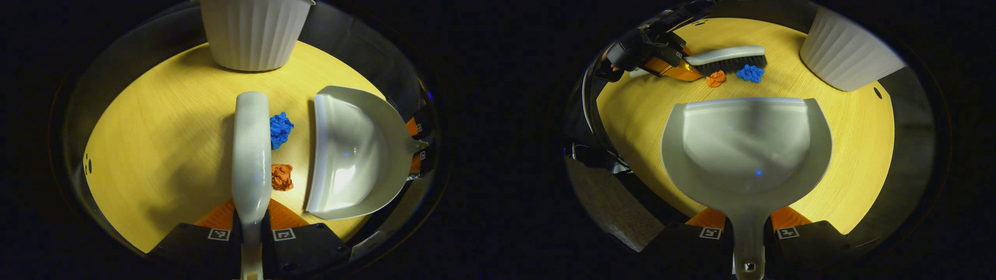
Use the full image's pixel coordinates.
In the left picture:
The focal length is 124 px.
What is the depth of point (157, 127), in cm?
17.0
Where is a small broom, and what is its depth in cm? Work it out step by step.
Position in the image: (251, 155)
Edge pixels: (231, 185), (271, 185)
Apparent span = 271 - 231 = 40 px
Actual span ≈ 3.5 cm
Depth = focal length × actual span / apparent span = 124 × 3.5 / 40 = 10.8 cm
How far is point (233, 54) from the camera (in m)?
0.166
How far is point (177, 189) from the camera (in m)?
0.144
